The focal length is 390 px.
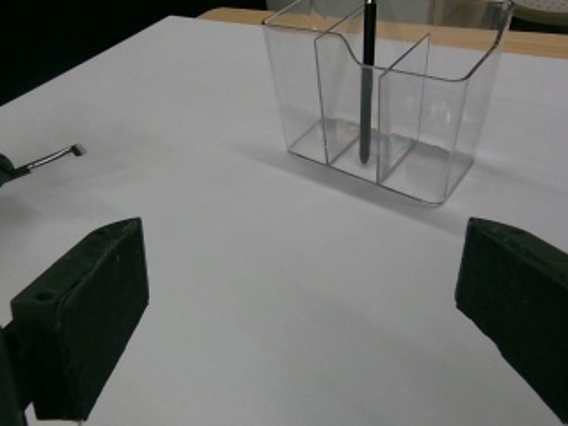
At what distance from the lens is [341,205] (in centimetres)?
25.8

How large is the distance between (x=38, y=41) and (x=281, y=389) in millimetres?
1325

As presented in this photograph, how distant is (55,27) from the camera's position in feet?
3.728

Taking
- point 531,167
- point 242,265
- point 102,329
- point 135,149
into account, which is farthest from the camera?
point 135,149

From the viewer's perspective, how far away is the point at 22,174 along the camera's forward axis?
0.955 feet

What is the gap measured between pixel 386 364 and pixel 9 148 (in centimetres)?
41.8

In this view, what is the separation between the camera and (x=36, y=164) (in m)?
0.301

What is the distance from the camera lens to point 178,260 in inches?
9.68

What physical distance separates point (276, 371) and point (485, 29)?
0.213m

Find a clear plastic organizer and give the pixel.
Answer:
[396,98]

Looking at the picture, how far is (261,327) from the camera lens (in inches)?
8.02

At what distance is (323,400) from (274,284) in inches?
2.70

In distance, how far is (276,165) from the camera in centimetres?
29.8

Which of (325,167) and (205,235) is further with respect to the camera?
(325,167)

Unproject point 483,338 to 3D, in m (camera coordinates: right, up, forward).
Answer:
(0.093, -0.058, 0.183)

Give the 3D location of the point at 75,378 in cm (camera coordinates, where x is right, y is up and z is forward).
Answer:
(-3.5, -2.8, 6.3)

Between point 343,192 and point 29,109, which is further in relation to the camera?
point 29,109

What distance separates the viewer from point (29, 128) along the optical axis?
0.414 meters
